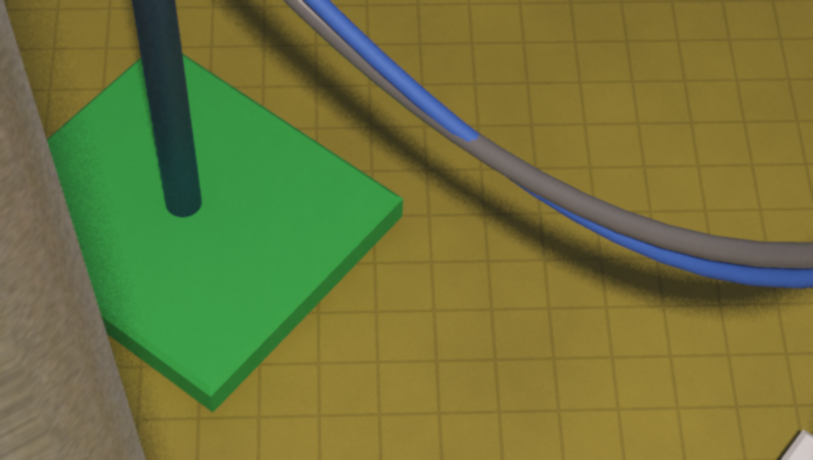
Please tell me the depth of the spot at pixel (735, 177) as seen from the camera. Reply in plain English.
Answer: The spot at pixel (735, 177) appears at a camera distance of 62.5 cm.
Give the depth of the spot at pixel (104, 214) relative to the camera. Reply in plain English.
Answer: By my estimate, the spot at pixel (104, 214) is 59.2 cm from the camera.
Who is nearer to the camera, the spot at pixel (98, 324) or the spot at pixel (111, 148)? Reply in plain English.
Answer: In the comparison between the spot at pixel (98, 324) and the spot at pixel (111, 148), the closer to the camera is the spot at pixel (98, 324).
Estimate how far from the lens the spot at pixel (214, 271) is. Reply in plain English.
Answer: The spot at pixel (214, 271) sits 58.0 cm from the camera.
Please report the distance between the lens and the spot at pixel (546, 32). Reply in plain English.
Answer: The depth of the spot at pixel (546, 32) is 66.2 cm.
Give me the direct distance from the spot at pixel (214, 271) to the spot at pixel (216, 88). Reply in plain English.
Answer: The direct distance between the spot at pixel (214, 271) and the spot at pixel (216, 88) works out to 7.8 cm.
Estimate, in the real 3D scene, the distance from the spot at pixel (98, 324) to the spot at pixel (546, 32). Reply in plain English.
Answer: The 3D distance between the spot at pixel (98, 324) and the spot at pixel (546, 32) comes to 45.1 cm.
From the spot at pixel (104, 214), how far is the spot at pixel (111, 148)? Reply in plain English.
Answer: A string stretched from the spot at pixel (104, 214) to the spot at pixel (111, 148) would measure 2.8 cm.
